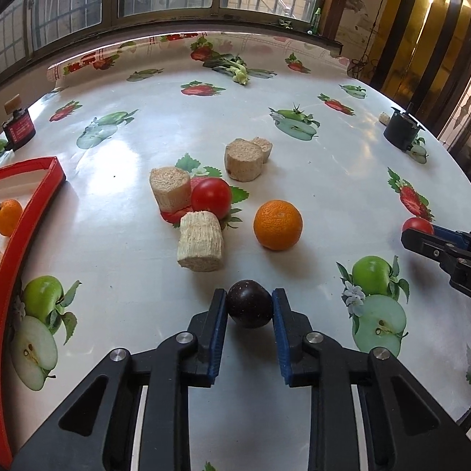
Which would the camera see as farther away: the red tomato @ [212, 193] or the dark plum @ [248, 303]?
the red tomato
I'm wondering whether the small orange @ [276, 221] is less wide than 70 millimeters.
yep
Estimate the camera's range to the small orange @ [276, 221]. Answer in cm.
14.5 centimeters
